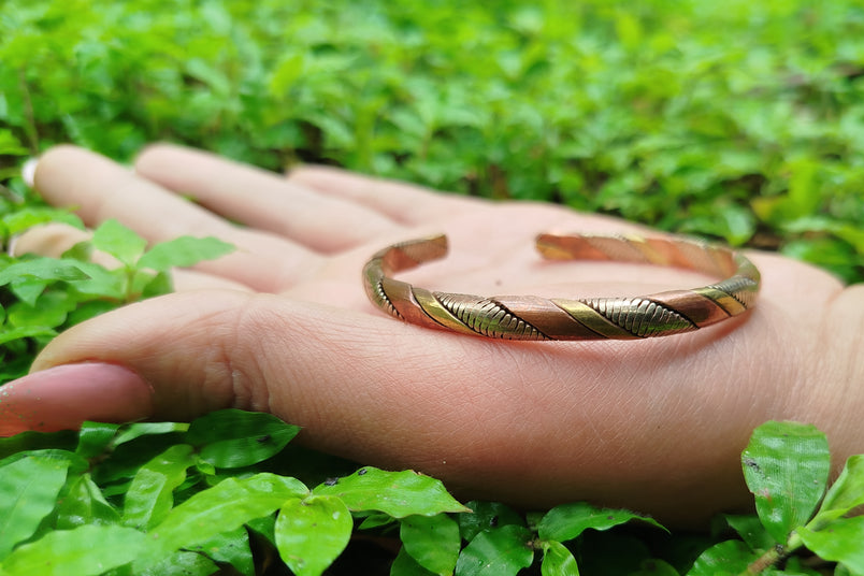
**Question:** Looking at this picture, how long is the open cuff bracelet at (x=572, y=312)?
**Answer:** ~2.7 in

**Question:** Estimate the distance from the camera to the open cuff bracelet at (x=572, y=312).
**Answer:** ~6.1 in

